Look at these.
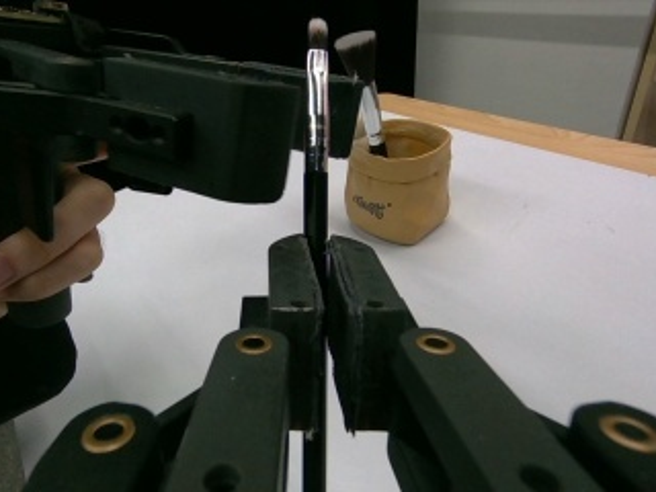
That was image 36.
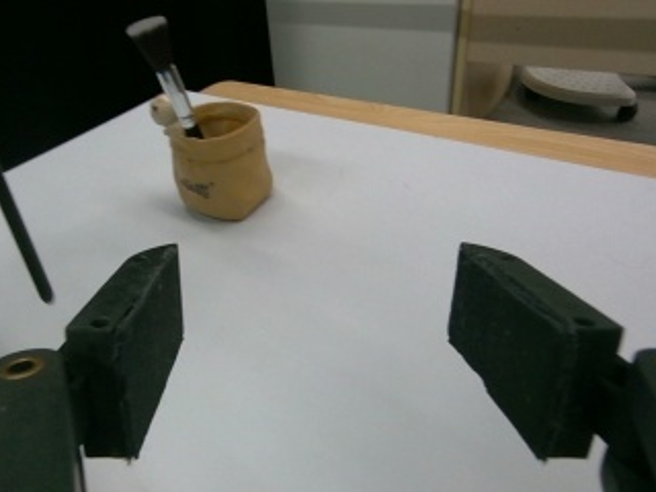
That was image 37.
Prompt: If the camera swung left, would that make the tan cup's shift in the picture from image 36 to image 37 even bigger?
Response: no

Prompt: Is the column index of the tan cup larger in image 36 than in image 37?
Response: yes

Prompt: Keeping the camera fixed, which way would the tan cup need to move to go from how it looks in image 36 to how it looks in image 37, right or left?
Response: left

